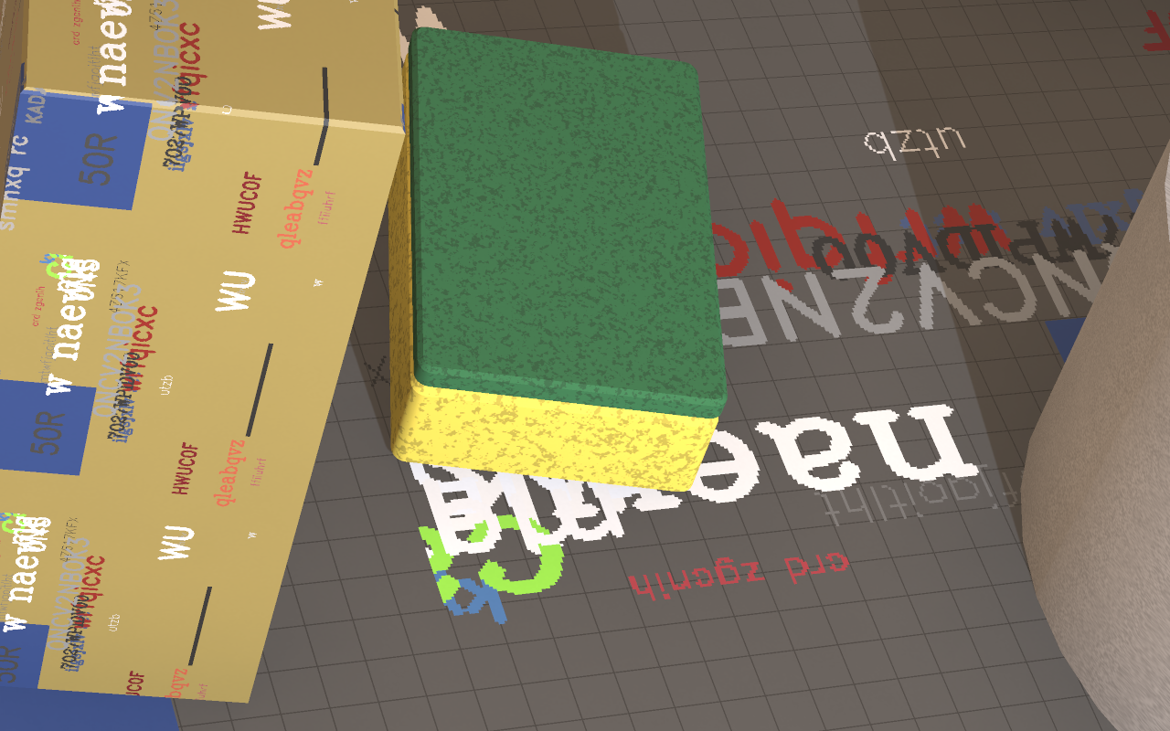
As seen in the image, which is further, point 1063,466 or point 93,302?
point 1063,466

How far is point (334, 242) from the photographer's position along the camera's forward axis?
568 millimetres

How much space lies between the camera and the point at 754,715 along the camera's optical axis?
0.693 metres

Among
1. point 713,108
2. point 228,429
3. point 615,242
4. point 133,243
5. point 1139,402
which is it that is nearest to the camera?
point 133,243

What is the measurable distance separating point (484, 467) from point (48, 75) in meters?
0.196

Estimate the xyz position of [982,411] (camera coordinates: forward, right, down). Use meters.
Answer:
(0.760, 0.086, 0.010)

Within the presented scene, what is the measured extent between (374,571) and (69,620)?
0.075m

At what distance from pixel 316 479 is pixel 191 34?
0.171 metres

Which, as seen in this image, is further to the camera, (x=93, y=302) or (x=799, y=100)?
(x=799, y=100)

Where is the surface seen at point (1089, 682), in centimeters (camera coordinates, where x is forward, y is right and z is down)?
(71.5, 10.3, 6.4)

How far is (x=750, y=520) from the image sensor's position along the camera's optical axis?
72.5 cm

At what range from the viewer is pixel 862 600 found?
718mm

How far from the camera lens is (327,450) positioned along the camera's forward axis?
71.1 cm

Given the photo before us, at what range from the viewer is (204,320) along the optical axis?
0.580 metres

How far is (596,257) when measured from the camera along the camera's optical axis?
72.0cm

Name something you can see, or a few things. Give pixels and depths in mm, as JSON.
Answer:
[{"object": "sponge", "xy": [552, 264], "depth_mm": 716}]

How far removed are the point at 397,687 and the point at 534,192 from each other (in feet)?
0.372

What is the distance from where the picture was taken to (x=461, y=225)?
717 millimetres
